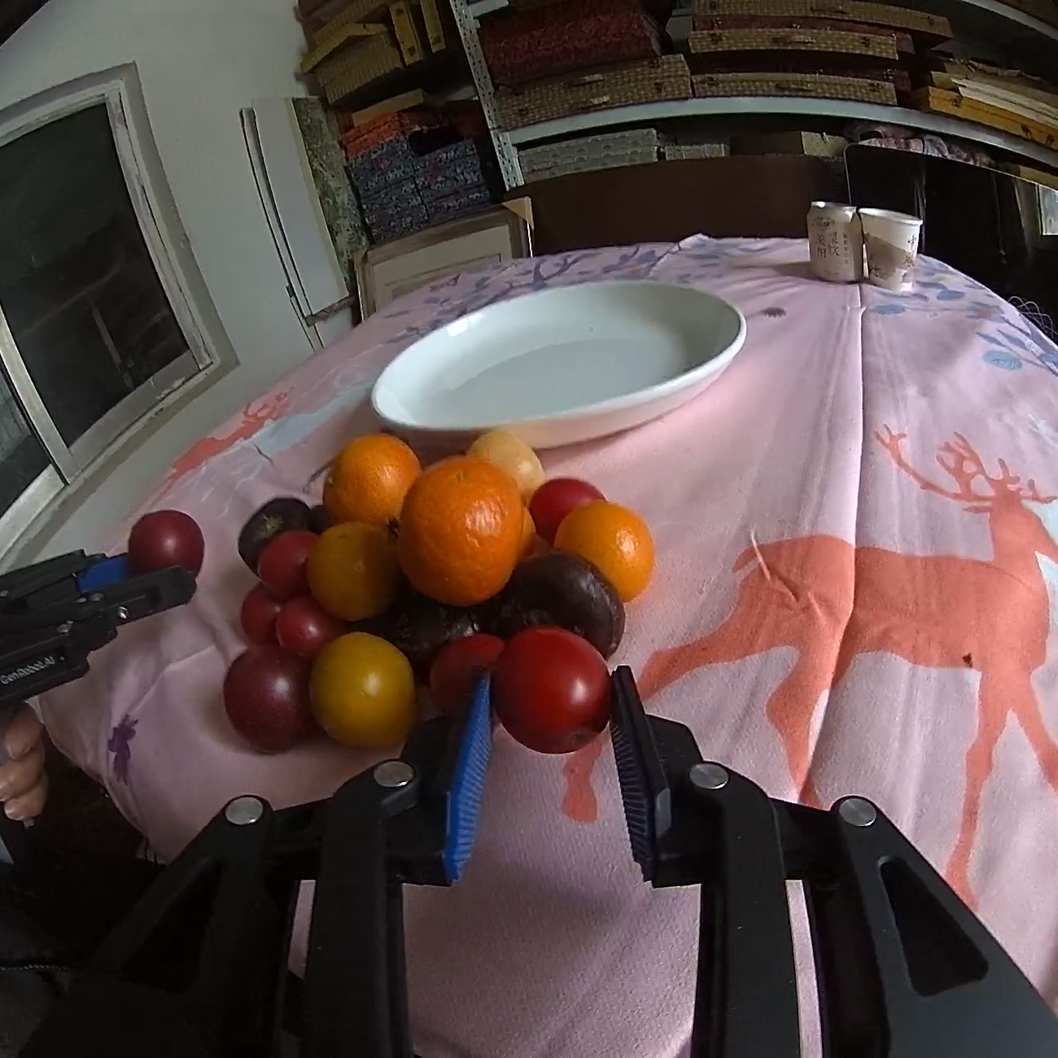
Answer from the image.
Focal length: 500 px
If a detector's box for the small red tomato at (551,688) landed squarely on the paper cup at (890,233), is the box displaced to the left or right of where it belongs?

right

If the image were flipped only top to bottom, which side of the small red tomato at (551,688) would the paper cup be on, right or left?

right

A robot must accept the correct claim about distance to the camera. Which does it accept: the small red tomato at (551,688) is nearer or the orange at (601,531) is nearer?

the small red tomato is nearer

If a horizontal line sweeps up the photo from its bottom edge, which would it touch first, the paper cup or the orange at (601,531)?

the orange

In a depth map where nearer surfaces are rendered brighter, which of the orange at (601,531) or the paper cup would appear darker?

the paper cup

